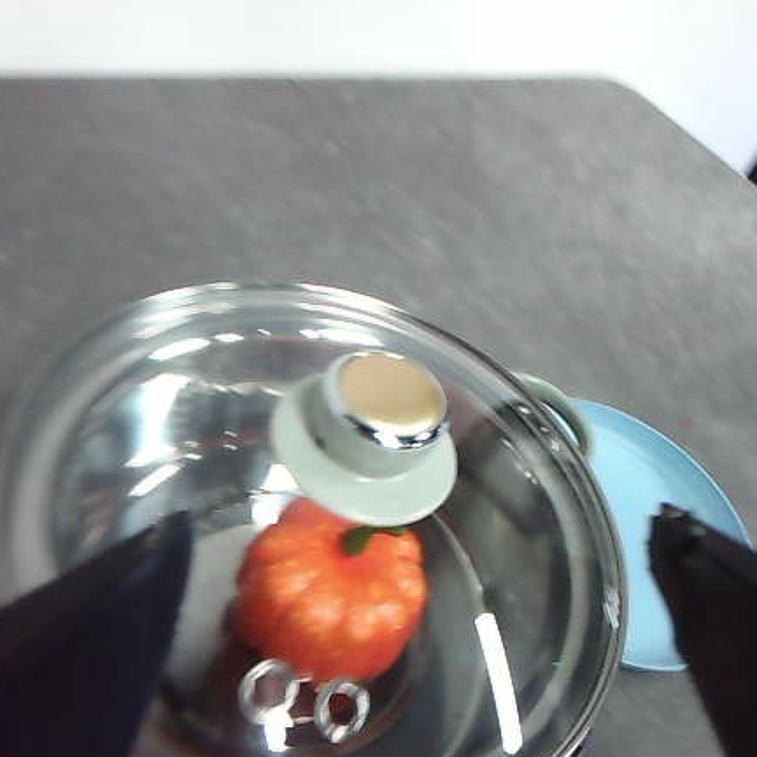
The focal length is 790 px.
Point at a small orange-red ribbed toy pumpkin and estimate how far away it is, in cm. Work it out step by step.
Position in the image: (330, 593)
Edges: (241, 571), (417, 624)
Size in pixels = sqrt((417 - 241)^2 + (624 - 571)^2) = 184 px
True size ≈ 7.8 cm
Distance from the camera = focal length * true size / size in pixels = 790 * 7.8 / 184 = 33.5 cm
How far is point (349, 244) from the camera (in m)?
0.668
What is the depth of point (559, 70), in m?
1.101
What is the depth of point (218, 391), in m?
0.380
